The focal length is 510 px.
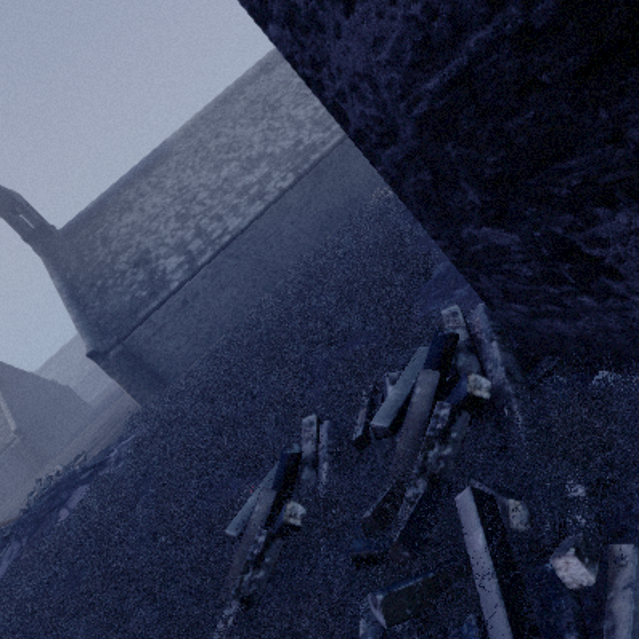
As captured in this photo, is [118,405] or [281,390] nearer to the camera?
[281,390]

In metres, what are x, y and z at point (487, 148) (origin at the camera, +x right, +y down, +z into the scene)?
(0.92, -0.94, 2.79)

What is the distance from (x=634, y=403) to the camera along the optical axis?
2.99m

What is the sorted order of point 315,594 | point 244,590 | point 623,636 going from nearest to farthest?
point 623,636 < point 315,594 < point 244,590

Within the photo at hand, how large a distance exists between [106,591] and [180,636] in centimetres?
326

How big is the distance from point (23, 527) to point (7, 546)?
0.98 metres

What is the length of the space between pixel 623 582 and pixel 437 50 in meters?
2.74

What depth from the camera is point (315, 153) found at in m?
23.1

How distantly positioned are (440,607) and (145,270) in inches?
887

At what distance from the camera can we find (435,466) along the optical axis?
3.66 m

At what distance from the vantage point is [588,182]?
2.41 metres

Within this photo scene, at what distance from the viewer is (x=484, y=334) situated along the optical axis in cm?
461

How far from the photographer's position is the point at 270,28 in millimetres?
3712

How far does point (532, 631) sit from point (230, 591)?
286 centimetres

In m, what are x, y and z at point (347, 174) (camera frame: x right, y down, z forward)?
(1.30, -6.73, 23.46)

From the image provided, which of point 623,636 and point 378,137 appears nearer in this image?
point 623,636

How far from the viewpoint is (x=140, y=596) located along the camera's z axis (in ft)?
20.1

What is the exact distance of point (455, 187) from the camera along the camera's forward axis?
3.37 m

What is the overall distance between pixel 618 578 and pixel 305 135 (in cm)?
2371

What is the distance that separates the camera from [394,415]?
4673mm

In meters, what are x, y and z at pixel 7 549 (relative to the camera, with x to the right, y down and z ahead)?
(-9.21, 6.77, 15.40)

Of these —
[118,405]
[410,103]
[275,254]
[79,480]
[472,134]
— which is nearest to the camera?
[472,134]

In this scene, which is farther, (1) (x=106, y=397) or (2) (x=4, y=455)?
(1) (x=106, y=397)
